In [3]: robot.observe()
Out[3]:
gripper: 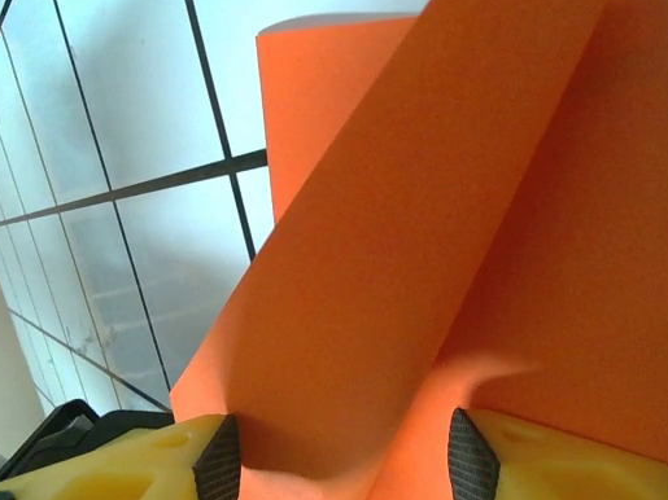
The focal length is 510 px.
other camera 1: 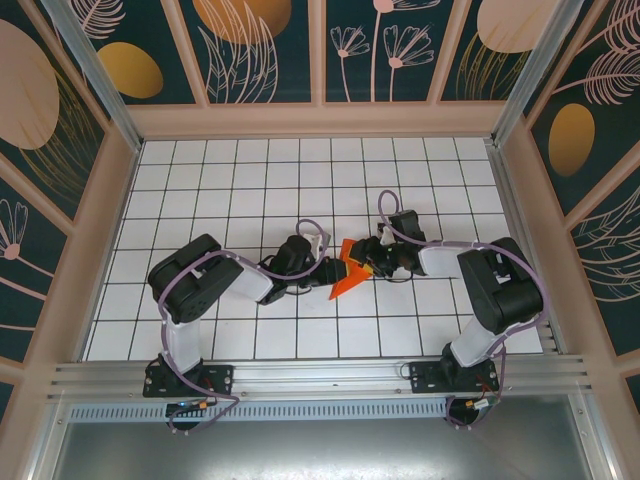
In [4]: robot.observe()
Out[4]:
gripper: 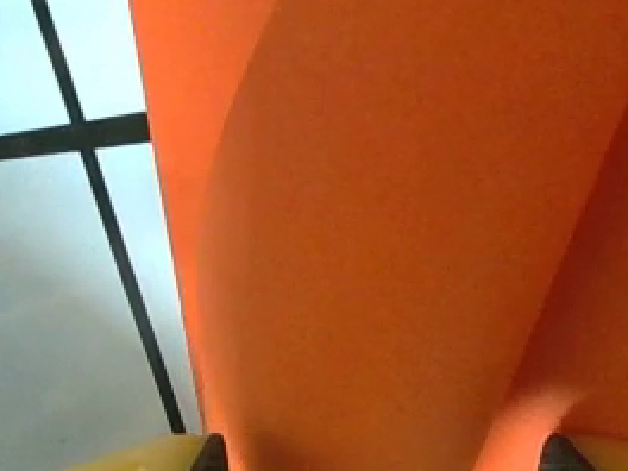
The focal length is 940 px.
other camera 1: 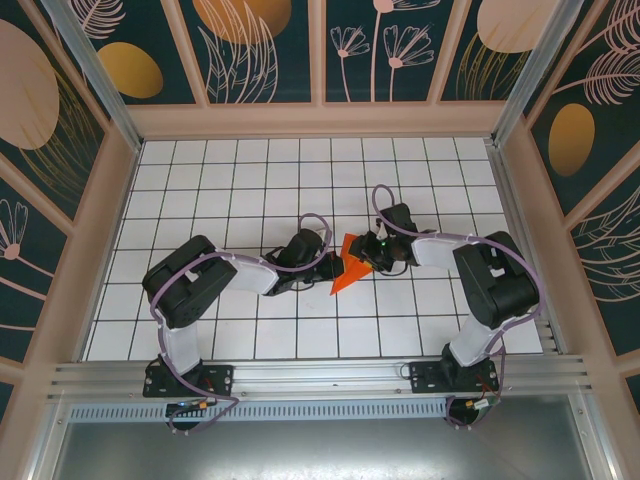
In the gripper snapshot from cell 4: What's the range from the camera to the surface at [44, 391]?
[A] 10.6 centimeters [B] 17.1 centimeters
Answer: B
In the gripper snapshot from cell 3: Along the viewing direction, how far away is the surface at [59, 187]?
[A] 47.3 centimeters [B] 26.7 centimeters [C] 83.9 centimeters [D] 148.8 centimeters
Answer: B
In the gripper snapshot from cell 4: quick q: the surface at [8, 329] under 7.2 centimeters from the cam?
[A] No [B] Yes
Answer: A
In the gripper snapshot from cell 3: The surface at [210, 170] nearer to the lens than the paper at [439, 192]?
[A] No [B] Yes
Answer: A
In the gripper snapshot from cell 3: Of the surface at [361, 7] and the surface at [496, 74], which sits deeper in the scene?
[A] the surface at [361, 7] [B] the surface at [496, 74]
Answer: A
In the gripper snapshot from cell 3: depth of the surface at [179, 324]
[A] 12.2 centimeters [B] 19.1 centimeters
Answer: B
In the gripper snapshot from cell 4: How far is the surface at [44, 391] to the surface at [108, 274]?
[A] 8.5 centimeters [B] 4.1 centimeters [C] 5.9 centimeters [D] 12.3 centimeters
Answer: B
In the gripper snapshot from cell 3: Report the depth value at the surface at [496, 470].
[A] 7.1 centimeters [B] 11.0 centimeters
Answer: A
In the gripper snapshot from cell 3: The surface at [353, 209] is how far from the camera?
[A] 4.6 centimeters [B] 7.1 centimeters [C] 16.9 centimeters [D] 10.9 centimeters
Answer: B
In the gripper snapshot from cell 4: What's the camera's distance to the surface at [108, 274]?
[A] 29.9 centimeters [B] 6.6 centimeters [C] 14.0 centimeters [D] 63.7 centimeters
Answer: C
